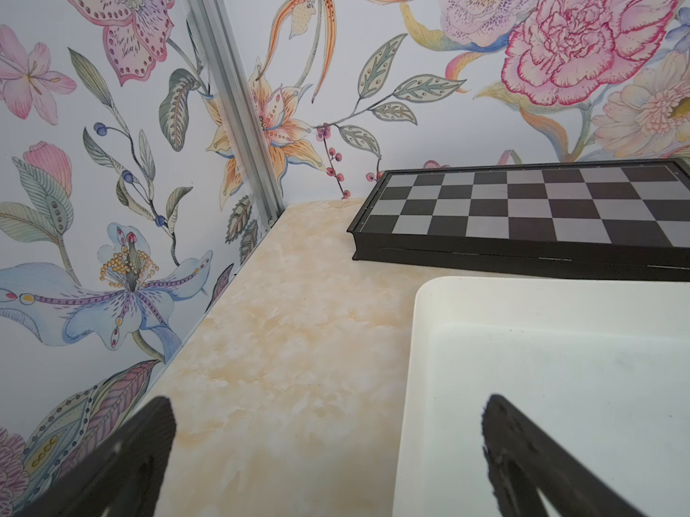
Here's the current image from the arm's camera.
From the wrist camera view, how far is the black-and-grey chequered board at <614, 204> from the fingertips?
Around 33.0 centimeters.
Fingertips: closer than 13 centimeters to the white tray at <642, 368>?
Nope.
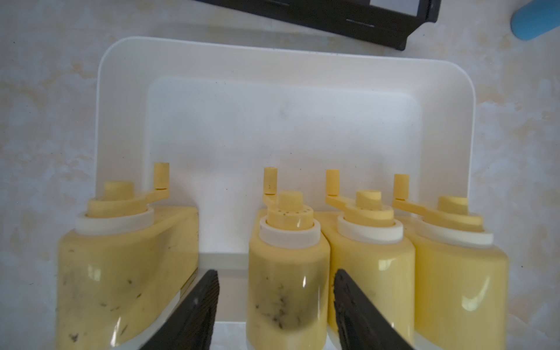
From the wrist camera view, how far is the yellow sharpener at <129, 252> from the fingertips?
Around 7.6 centimeters.
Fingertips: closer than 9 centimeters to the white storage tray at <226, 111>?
Nope.
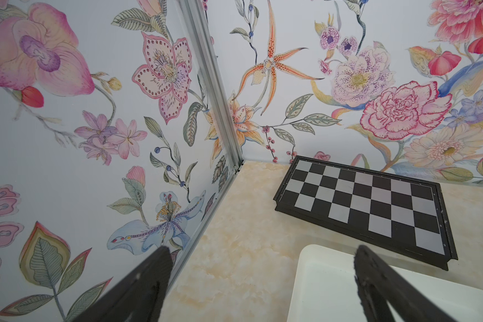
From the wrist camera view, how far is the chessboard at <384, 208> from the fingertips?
Around 36.4 centimeters.
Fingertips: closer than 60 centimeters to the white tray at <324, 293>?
Yep.
